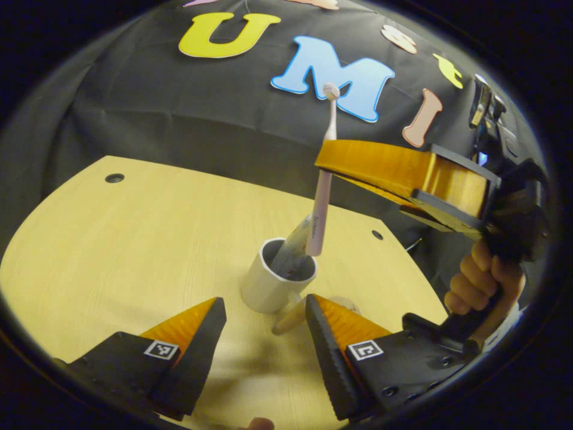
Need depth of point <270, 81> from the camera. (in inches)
16.3 inches.

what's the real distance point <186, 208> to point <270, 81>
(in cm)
45.5 centimetres.

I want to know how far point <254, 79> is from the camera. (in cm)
40.1 centimetres.

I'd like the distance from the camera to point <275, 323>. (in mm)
252 millimetres.

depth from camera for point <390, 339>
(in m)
0.067 metres.

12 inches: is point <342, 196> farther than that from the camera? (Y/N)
Y.

